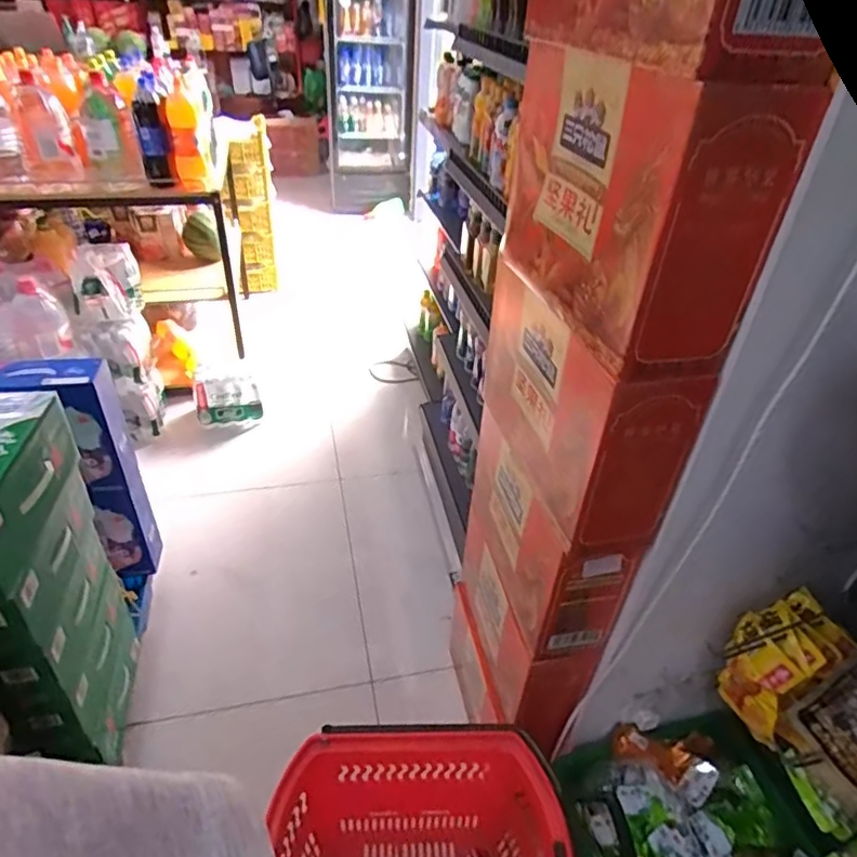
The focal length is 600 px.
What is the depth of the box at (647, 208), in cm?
69.4
